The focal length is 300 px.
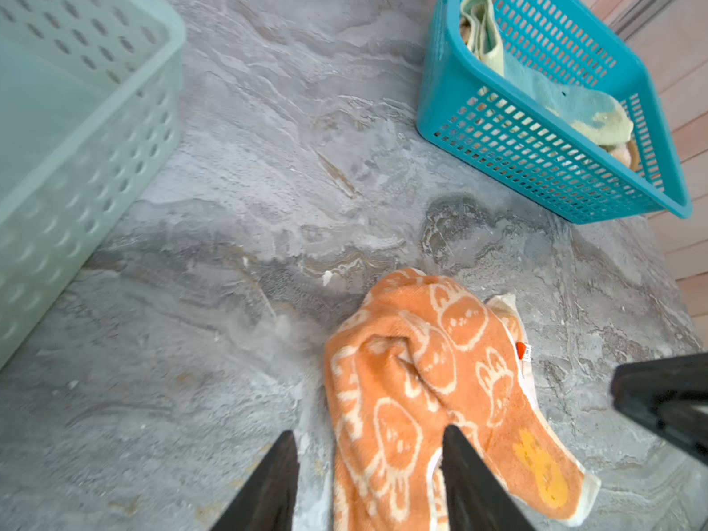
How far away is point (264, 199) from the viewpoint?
0.244 metres

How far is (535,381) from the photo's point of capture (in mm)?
293

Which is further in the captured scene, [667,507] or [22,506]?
[667,507]

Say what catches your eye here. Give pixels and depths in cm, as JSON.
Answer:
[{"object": "grey marble table", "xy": [228, 230], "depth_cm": 22.6}, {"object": "orange bunny towel", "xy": [412, 391], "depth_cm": 19.6}]

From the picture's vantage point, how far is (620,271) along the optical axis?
0.421 metres

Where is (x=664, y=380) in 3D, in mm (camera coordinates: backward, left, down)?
(-104, -116, 40)

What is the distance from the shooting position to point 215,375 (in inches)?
7.66

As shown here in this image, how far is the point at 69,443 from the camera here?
161 millimetres

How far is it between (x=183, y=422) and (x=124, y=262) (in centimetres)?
10.0

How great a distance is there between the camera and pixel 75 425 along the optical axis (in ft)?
0.539

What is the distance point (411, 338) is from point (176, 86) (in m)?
0.202

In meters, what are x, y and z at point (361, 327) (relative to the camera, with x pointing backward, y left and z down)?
(-0.186, -0.005, 0.037)

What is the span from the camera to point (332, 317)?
0.235 m

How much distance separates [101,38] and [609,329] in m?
0.551

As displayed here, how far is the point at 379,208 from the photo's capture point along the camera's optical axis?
0.286 metres

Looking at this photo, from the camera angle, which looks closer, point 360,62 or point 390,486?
point 390,486

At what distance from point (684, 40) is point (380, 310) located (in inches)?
29.37

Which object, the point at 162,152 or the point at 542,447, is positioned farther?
the point at 542,447
